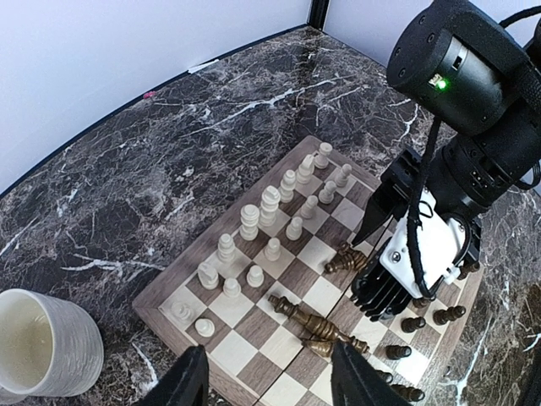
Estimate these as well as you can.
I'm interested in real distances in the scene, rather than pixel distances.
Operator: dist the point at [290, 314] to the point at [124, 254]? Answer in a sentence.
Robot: In the real scene, the point at [290, 314] and the point at [124, 254] are separated by 0.186 metres, point to point.
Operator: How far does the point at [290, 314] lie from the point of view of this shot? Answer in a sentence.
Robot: From the look of it, the point at [290, 314] is 0.238 metres from the camera.
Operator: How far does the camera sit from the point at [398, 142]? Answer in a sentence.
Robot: Seen from the camera, the point at [398, 142] lies at a depth of 0.405 metres.
